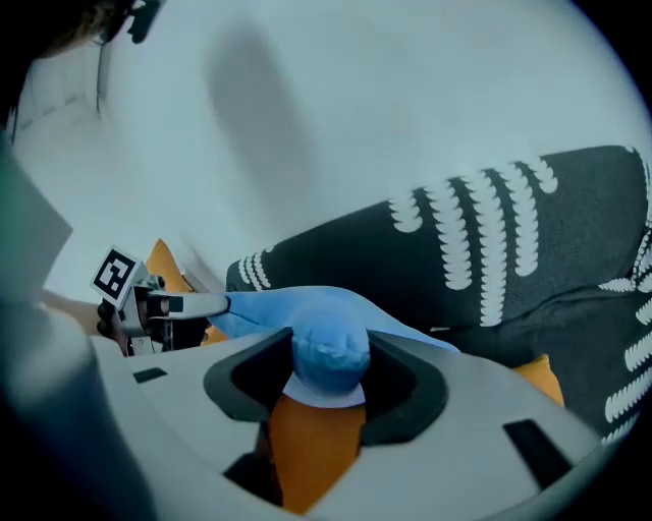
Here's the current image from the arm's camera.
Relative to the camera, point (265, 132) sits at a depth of 262 millimeters.
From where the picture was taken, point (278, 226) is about 415 millimeters away.
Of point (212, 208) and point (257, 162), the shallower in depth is point (257, 162).
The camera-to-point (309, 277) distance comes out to 395 millimeters.
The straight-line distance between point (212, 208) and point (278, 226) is 309 millimeters.
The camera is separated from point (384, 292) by 307 millimeters.
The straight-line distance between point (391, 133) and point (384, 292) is 295 millimeters.
